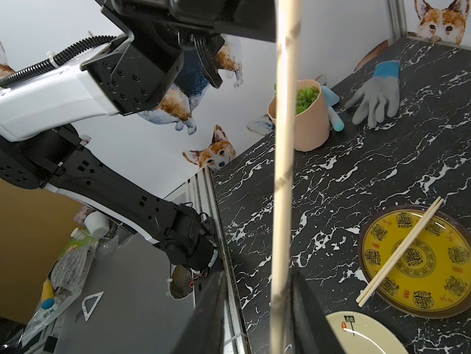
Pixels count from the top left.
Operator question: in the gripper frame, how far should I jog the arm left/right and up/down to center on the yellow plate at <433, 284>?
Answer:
Right by 23.1 cm, then down by 21.4 cm.
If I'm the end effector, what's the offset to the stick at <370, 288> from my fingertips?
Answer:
Right by 15.3 cm, then down by 23.4 cm, then forward by 16.3 cm.
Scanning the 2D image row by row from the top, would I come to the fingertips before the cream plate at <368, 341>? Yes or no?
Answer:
Yes.
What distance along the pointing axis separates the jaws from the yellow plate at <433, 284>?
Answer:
15.6 cm.
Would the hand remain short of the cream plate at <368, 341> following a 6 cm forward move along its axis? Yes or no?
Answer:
Yes.
